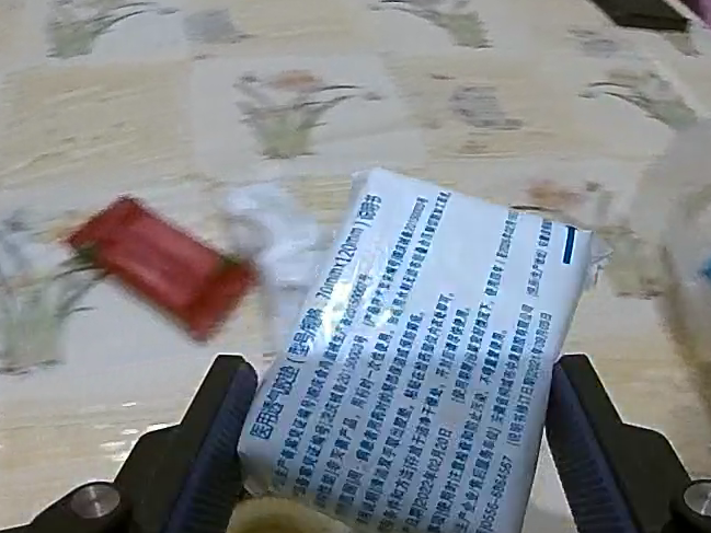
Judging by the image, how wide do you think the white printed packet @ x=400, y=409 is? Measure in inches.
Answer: The span of the white printed packet @ x=400, y=409 from edge to edge is 1.8 in.
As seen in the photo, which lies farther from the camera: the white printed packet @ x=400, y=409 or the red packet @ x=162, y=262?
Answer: Of the pair the white printed packet @ x=400, y=409 and the red packet @ x=162, y=262, the one farther out is the red packet.
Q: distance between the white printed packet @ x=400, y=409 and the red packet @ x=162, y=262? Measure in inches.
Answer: The estimated distance from the red packet @ x=162, y=262 to the white printed packet @ x=400, y=409 is 6.3 in.
